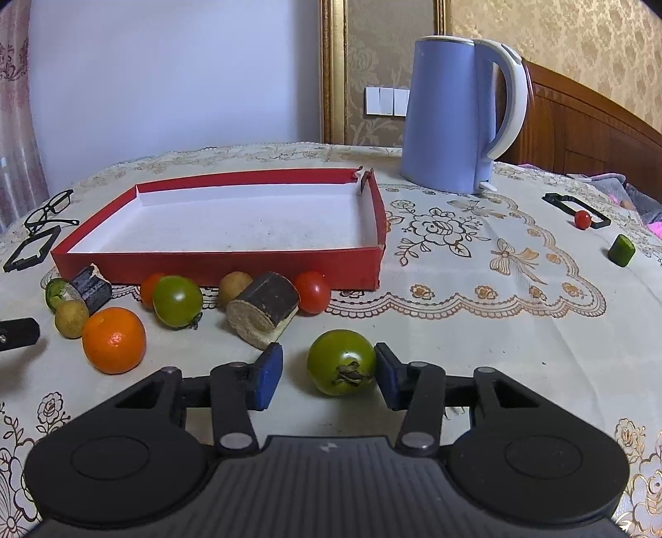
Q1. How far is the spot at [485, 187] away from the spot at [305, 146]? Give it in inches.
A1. ~15.9 inches.

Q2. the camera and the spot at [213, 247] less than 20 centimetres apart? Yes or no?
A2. No.

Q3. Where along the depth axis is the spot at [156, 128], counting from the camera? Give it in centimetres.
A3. ~85.3 centimetres.

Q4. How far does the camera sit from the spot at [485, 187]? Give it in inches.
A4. ~14.9 inches.

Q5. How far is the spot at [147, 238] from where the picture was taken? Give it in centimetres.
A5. ~28.7 centimetres.

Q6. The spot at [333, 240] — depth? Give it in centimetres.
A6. ~27.4 centimetres.

